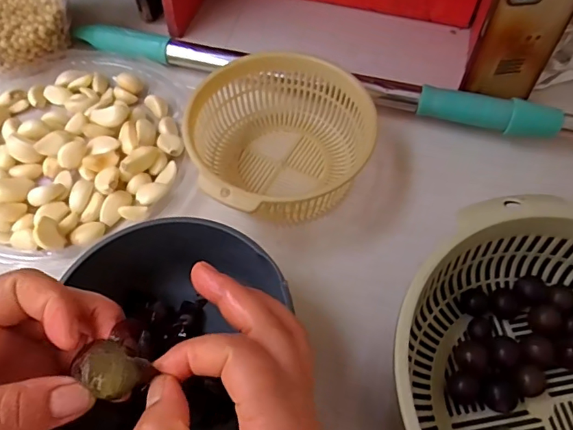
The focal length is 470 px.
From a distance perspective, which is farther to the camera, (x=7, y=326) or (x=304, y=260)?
(x=304, y=260)

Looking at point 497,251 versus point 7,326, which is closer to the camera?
point 7,326

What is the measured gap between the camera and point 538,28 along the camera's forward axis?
0.400 meters

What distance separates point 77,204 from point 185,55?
191mm

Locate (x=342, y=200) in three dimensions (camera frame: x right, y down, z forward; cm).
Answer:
(5.0, -1.3, 41.8)

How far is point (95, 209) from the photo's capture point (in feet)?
1.314

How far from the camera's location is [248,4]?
55.8cm

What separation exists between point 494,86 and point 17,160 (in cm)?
44.4

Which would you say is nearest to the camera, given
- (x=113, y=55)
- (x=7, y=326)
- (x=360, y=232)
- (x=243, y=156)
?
(x=7, y=326)

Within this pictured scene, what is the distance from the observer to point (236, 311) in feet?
0.767

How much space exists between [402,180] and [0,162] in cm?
36.0

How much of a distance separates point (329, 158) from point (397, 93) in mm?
90

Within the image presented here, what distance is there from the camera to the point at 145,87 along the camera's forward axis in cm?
47.9

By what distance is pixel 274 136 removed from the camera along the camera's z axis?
45.7 centimetres

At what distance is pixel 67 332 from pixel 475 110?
0.383 meters

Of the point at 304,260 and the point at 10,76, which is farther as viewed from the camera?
the point at 10,76

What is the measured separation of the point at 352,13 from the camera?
557mm

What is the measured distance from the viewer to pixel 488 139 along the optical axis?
452 millimetres

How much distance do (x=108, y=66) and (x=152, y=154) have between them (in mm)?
132

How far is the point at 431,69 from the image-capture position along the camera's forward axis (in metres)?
0.503

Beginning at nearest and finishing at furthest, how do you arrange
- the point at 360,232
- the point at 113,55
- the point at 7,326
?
the point at 7,326 < the point at 360,232 < the point at 113,55

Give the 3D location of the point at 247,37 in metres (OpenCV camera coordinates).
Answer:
(-0.043, -0.197, 0.526)

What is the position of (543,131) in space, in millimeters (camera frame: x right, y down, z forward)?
(235, -76, 430)
